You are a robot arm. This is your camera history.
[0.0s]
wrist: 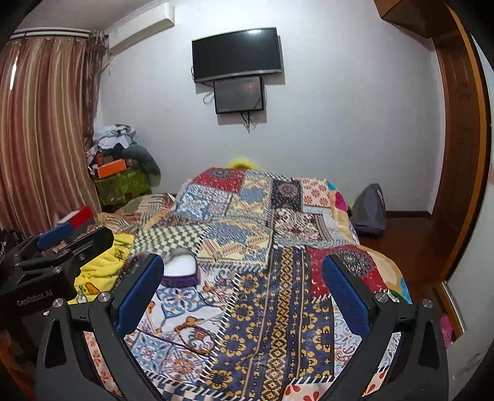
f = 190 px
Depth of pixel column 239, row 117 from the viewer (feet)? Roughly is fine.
Approximately 5 ft.

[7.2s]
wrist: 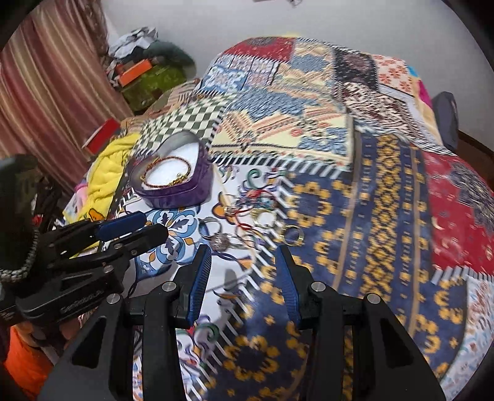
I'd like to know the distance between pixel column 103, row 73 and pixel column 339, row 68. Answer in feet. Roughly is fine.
Approximately 6 ft.

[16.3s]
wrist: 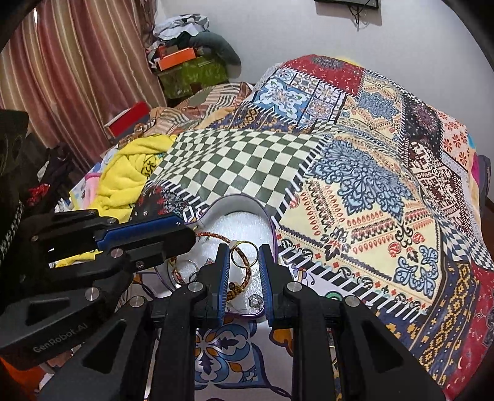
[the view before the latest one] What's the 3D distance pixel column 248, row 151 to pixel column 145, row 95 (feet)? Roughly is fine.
Approximately 5 ft.

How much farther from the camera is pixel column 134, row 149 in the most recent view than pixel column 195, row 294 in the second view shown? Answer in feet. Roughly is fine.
1 ft.

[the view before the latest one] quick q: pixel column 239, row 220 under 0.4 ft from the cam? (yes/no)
No.

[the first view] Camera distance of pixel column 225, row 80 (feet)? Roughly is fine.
Approximately 4 ft.

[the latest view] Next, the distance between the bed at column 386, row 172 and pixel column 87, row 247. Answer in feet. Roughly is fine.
Approximately 1 ft.

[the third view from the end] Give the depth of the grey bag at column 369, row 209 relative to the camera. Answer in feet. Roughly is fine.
Approximately 4 ft.

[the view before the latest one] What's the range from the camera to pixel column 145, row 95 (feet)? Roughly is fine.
Approximately 4 ft.

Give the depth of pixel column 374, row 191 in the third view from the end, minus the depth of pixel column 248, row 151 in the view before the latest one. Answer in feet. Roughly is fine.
4 ft.

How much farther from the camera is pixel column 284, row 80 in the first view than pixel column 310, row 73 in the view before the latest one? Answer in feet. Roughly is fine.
3 ft.

